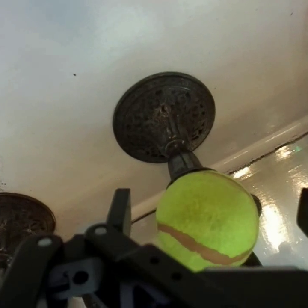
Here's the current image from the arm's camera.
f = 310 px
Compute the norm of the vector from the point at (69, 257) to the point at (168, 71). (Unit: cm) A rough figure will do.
18 cm
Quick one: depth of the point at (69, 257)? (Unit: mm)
109 mm
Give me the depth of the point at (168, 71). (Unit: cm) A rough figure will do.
25 cm
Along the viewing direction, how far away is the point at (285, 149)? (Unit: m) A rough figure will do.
0.34 m
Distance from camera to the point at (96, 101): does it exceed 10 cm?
Yes
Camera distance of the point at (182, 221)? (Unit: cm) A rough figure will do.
17 cm
